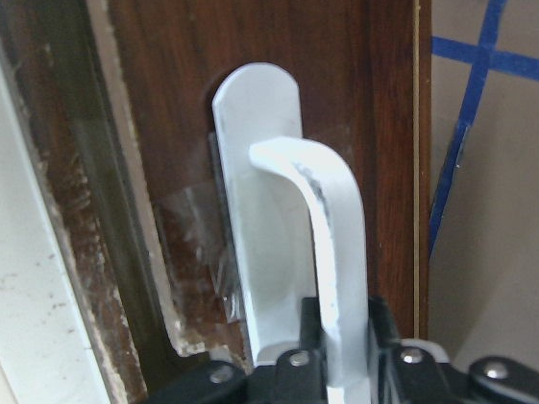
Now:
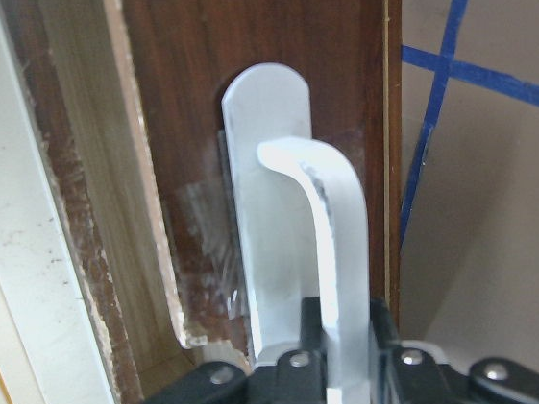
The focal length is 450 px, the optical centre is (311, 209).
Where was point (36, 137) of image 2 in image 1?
[32, 157]
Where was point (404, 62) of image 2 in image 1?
[434, 56]
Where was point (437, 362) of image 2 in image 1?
on the gripper
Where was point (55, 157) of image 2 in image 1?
[56, 181]
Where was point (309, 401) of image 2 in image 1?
on the gripper
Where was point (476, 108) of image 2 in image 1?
[522, 104]
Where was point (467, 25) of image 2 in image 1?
[512, 11]
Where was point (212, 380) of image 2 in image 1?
on the gripper
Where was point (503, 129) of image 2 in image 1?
out of view
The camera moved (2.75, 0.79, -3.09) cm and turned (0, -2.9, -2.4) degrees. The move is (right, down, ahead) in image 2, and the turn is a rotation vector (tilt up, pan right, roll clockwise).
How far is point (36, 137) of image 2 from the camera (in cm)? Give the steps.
Same point in image 1: (32, 157)
Lens distortion: small
Without the rotation = (32, 157) rotated by (0, 2.9, 2.4) degrees = (65, 148)
Shift in x = 65 - 36 = 29 px
Pixels from centre = 65 - 311 = -246 px
Depth = (focal length × move right - pixels from centre × move ahead) / shift = (450 × 2.75 - (-246) × (-3.09)) / 29 = (1237.5 - 760.14) / 29 = 477.36 / 29 = 16.5 cm
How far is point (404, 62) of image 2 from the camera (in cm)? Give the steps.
Same point in image 1: (434, 56)
Lens distortion: small
Without the rotation = (434, 56) rotated by (0, 2.9, 2.4) degrees = (465, 59)
Shift in x = 465 - 404 = 61 px
Pixels from centre = 465 - 311 = 154 px
Depth = (focal length × move right - pixels from centre × move ahead) / shift = (450 × 2.75 - 154 × (-3.09)) / 61 = (1237.5 - (-475.86)) / 61 = 1713.36 / 61 = 28.1 cm
